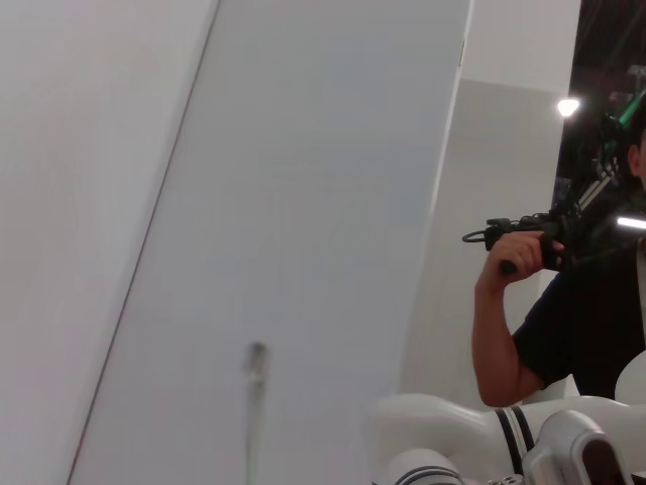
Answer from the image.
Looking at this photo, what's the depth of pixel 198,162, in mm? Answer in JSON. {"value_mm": 820}
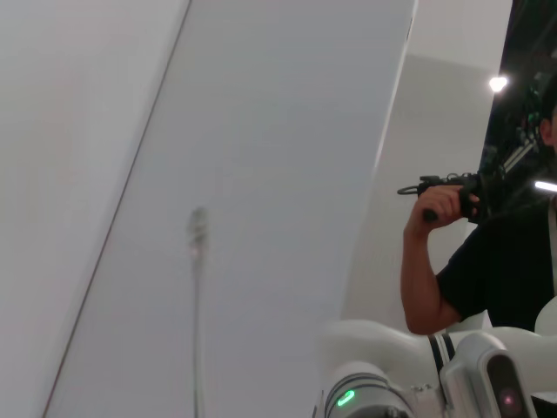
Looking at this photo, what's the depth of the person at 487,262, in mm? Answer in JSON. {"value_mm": 961}
